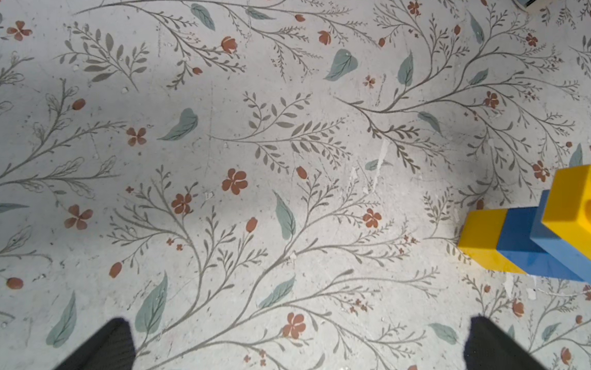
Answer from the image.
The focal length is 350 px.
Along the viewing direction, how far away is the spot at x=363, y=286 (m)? 0.257 meters
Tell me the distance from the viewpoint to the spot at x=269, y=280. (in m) 0.238 meters
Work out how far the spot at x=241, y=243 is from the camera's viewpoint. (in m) 0.235 meters
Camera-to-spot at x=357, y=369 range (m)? 0.250 meters
